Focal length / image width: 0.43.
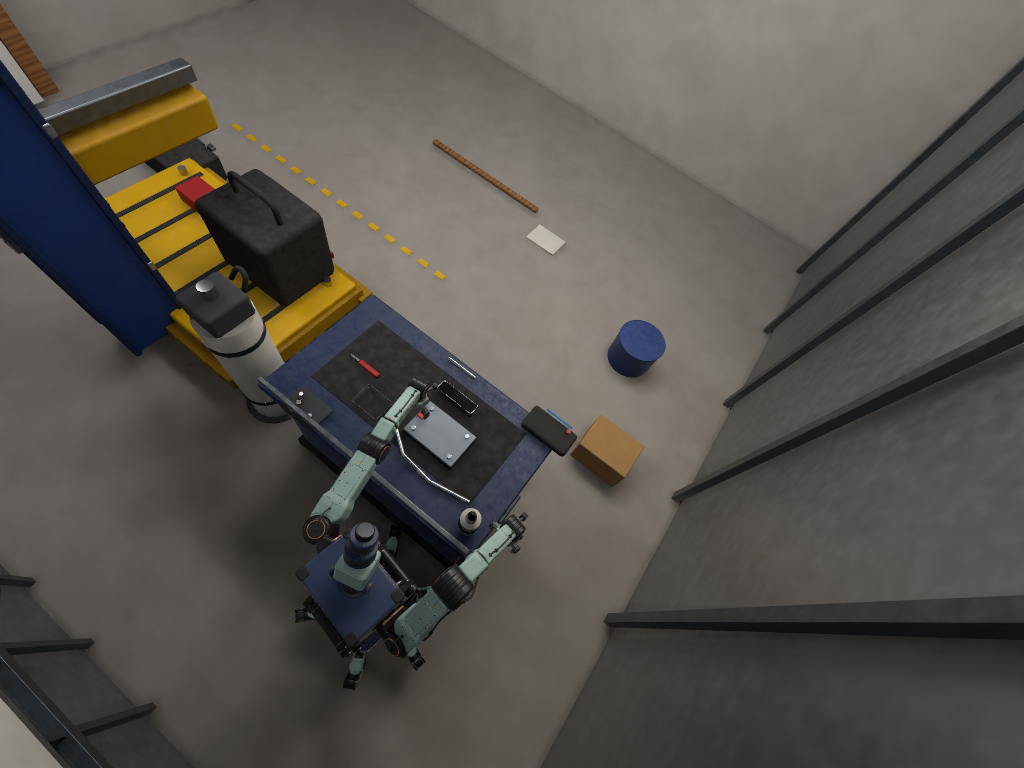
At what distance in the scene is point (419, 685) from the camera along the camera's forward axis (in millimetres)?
2448

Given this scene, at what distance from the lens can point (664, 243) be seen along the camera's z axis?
4359mm

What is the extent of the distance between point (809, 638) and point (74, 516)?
11.439ft

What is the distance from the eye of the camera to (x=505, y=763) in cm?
236.1

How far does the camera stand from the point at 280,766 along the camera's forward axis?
2205 millimetres

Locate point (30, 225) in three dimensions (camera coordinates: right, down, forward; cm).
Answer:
(-209.0, -68.8, 199.1)

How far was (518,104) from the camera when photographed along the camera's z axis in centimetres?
495.5

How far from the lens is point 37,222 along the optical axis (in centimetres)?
200.5

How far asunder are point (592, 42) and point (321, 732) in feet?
19.366

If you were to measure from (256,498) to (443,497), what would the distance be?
53.79 inches

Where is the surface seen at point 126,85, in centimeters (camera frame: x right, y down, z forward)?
(-176.3, -136.5, 209.8)

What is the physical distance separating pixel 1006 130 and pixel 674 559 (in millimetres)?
2858

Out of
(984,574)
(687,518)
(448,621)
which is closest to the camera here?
(984,574)

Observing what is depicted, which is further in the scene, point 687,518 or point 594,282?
point 594,282

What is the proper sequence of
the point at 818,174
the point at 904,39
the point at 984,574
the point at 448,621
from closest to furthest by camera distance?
the point at 984,574 → the point at 448,621 → the point at 904,39 → the point at 818,174

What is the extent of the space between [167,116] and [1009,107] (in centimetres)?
463.4

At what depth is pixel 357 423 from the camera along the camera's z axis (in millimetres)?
2185

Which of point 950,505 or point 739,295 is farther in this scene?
point 739,295

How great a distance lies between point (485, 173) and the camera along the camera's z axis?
4.291 metres

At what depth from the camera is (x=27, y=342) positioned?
9.523 ft

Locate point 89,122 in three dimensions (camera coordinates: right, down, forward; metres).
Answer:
(-1.892, -1.171, 2.054)

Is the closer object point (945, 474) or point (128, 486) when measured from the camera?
point (945, 474)

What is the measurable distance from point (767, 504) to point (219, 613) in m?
2.828
